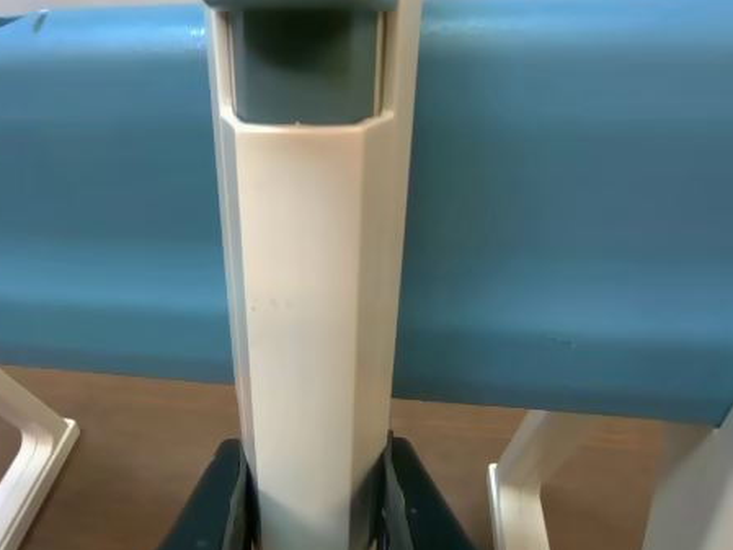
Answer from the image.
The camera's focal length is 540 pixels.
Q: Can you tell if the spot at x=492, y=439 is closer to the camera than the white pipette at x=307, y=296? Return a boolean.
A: False
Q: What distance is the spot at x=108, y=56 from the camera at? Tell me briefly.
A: The depth is 8.4 centimeters.
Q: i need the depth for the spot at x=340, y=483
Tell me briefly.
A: The depth is 8.1 centimeters.
